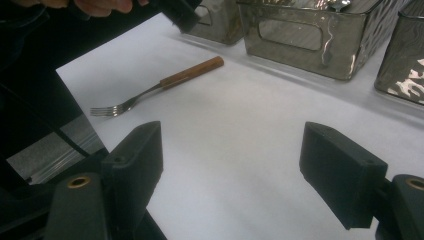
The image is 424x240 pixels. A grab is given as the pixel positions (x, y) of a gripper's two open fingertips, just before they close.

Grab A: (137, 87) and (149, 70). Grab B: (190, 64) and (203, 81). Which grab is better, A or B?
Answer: B

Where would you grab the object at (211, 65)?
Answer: [[179, 69], [181, 91]]

